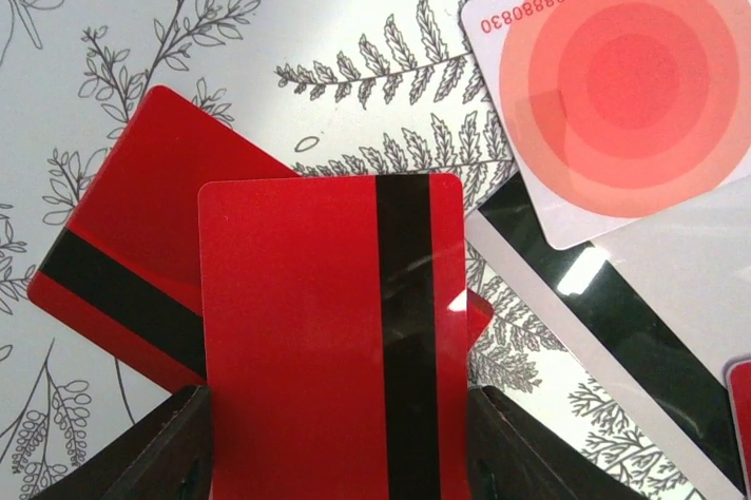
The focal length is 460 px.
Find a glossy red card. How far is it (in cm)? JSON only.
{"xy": [335, 315], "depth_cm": 9.2}
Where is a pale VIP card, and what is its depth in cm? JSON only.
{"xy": [631, 75], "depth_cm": 9.1}
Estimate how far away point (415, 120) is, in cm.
9.3
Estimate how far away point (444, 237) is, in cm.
9.1
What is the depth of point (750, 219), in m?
0.093
